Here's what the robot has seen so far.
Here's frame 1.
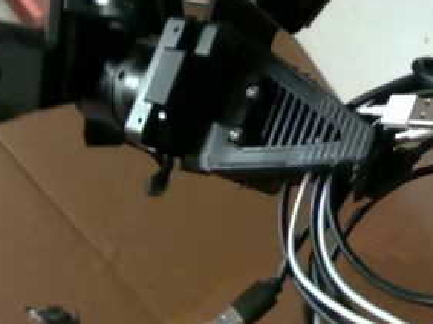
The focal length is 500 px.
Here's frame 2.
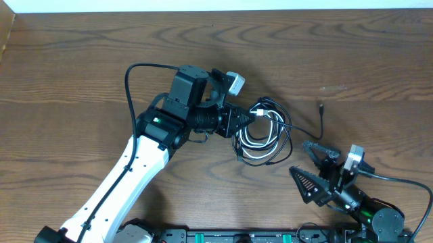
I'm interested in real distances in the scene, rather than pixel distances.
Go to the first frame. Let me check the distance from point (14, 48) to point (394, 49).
around 738 millimetres
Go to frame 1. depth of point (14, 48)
around 290 millimetres
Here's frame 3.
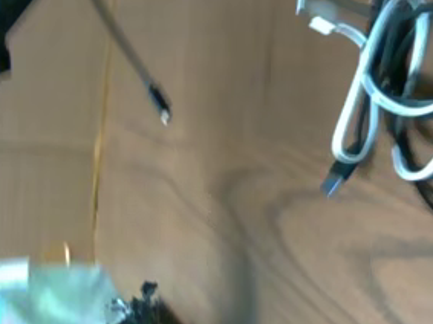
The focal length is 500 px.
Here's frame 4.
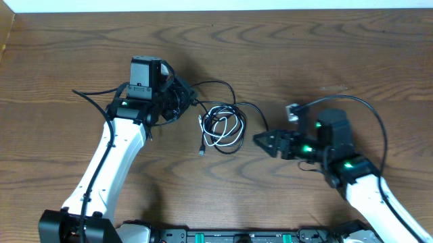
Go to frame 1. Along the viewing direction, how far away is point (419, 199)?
around 688 millimetres
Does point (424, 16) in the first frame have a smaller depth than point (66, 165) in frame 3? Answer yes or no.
yes
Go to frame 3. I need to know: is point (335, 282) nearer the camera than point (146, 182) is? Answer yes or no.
yes
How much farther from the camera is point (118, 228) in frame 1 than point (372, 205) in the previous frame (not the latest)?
705 millimetres
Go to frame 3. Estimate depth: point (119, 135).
around 832 millimetres
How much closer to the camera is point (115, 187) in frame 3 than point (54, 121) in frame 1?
136 millimetres
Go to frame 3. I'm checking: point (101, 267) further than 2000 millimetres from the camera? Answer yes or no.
no
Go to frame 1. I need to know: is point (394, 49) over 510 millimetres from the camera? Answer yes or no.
yes
